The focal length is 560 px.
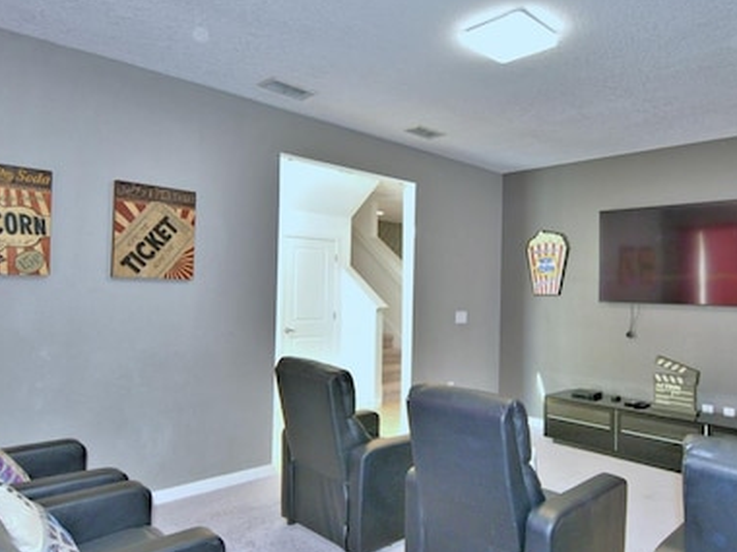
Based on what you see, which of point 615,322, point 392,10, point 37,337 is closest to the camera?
point 392,10

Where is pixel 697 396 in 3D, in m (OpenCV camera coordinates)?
(2.78, 1.02, 4.54)

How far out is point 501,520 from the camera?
2056mm

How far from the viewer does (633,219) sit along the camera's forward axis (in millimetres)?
5010

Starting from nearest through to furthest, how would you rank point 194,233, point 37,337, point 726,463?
point 726,463, point 37,337, point 194,233

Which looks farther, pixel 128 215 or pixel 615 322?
pixel 615 322

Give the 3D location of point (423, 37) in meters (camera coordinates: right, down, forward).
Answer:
(0.30, -1.27, 2.97)

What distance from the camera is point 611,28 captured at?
2743mm

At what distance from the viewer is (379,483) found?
2.86 m

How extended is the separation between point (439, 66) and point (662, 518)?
3098 mm

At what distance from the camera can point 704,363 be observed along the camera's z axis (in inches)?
180

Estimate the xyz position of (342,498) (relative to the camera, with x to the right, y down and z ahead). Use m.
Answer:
(-0.12, 1.14, 2.89)

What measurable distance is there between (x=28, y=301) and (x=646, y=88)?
3.93 metres

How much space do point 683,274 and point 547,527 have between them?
11.6ft

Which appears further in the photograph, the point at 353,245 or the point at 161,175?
the point at 353,245

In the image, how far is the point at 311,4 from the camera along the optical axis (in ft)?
8.84

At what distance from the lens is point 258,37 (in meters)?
3.09

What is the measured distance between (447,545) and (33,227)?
2740mm

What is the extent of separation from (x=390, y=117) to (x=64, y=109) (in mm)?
2192

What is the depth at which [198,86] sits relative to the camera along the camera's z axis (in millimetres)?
3892

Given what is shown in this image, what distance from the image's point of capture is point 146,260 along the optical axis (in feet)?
12.0

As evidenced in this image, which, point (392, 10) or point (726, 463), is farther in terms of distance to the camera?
point (392, 10)

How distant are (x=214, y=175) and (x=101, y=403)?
5.37ft
